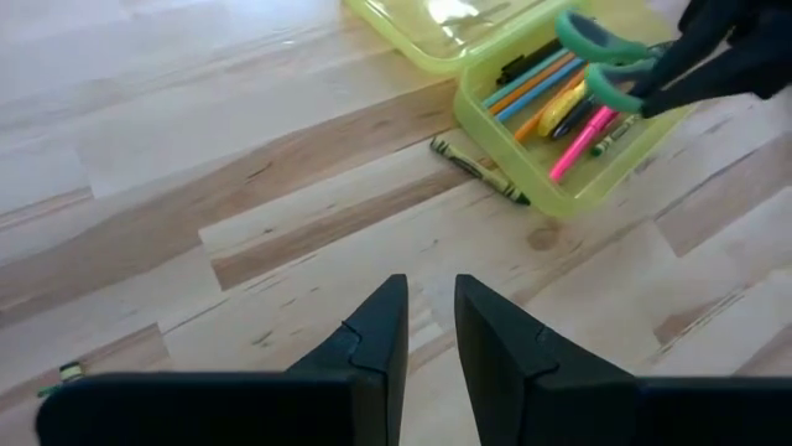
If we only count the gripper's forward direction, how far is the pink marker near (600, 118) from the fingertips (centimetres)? 25.5 centimetres
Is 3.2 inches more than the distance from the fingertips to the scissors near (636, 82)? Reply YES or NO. NO
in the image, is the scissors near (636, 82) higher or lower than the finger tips higher
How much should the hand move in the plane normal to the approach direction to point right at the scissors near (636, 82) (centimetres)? 12.5 centimetres right, 5.5 centimetres up
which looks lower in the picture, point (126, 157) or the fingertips the fingertips
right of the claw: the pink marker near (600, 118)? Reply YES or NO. YES
